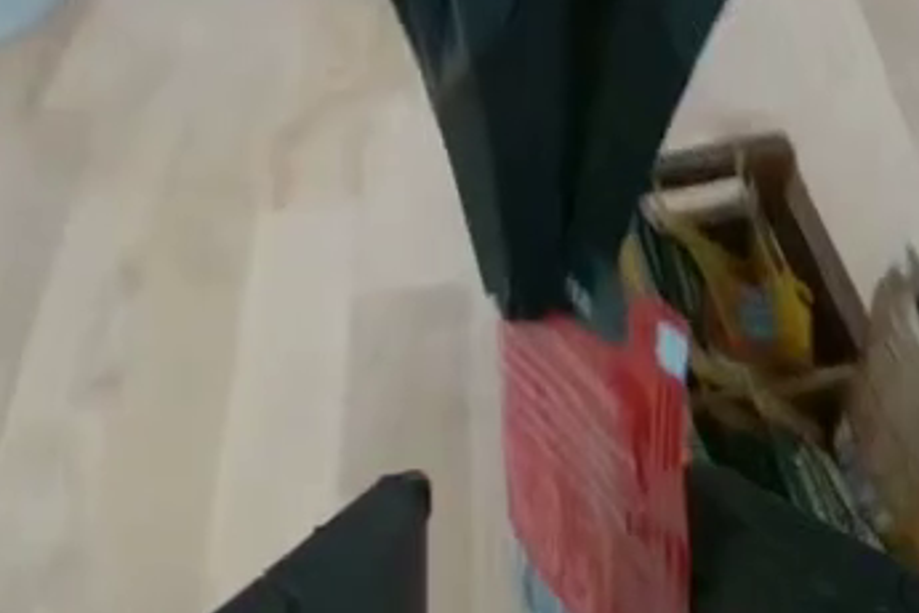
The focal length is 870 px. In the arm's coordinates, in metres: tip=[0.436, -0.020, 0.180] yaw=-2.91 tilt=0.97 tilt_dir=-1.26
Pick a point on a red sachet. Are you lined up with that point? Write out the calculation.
Red sachet: pixel (598, 419)
Spot straight below the gripper: (548, 518)
Error right in the picture ≈ 0.008 m
Error up in the picture ≈ 0.007 m
Picture right, in the arm's axes = (cos(yaw), sin(yaw)) = (cos(-2.91), sin(-2.91)) = (-0.973, -0.230)
Picture up, in the arm's axes = (-sin(yaw), cos(yaw)) = (0.230, -0.973)
Move = error right × picture right + error up × picture up = 0.008 × (-0.973, -0.230) + 0.007 × (0.230, -0.973) = (-0.006, -0.009) m
New position = tip + move = (0.436, -0.020) + (-0.006, -0.009) = (0.430, -0.029) m
Length of the move = √((-0.006)² + (-0.009)²) = 0.011 m
Lined up (within 0.02 m)? 0.011 < 0.02, so yes
